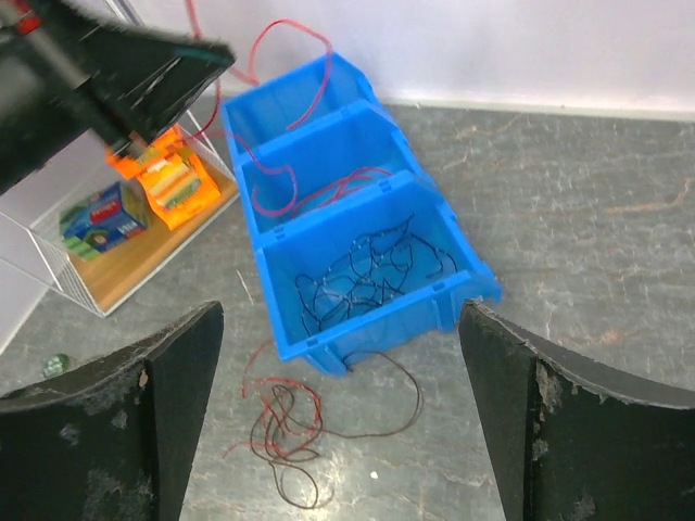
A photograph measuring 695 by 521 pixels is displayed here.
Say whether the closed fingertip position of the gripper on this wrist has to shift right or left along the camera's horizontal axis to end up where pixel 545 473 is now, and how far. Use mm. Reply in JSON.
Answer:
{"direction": "right", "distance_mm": 44}

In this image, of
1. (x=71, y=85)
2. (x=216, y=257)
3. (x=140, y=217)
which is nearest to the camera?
(x=71, y=85)

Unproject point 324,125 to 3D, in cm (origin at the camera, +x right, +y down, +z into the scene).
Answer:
(-2.9, -18.5, 57.7)

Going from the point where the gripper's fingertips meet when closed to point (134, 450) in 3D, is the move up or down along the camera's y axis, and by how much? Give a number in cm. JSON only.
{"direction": "down", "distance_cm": 2.1}

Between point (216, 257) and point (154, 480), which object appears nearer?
point (154, 480)

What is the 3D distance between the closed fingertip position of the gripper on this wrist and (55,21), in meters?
0.20

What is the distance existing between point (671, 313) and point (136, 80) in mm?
535

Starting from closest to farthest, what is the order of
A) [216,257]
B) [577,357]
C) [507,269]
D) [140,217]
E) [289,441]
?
[577,357]
[289,441]
[507,269]
[216,257]
[140,217]

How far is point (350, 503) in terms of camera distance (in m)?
0.43

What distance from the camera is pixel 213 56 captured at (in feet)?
0.90

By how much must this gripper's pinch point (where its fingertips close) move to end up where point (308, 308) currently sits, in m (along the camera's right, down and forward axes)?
(-0.045, 0.044, 0.404)

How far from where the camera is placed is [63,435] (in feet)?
0.21

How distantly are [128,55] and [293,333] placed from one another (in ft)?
0.97

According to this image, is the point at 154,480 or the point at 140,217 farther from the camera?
the point at 140,217

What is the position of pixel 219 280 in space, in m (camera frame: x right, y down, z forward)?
(-0.187, 0.029, 0.631)

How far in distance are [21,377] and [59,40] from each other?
2.067 feet

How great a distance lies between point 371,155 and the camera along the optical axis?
64.0cm

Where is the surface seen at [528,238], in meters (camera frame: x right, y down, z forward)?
(0.231, -0.029, 0.534)

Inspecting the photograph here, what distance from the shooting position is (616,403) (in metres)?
0.07

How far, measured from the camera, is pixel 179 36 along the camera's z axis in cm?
25.7

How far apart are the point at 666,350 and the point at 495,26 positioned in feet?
1.51

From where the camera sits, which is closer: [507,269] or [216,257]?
[507,269]

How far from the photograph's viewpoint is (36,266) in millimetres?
756

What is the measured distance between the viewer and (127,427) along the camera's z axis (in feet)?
0.28

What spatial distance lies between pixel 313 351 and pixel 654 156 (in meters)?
0.50

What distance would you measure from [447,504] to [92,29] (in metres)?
0.47

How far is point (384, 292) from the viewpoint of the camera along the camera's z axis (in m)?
0.54
